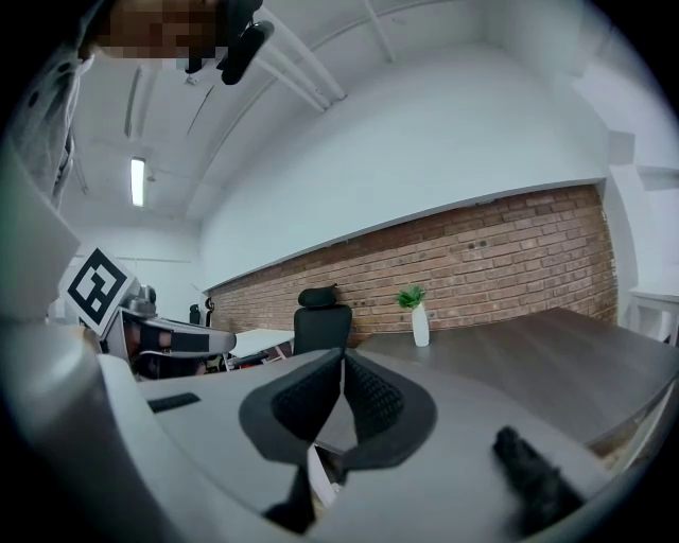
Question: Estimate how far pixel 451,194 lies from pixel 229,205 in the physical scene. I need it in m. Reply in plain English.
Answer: roughly 2.85 m

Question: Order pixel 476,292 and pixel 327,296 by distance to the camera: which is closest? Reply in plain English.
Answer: Pixel 476,292 is nearer.

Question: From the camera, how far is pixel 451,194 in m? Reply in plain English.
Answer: 0.70 m, roughly.

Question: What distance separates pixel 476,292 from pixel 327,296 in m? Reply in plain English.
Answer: Straight line: 0.91 m.

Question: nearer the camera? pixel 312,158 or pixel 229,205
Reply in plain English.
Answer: Pixel 312,158 is nearer.

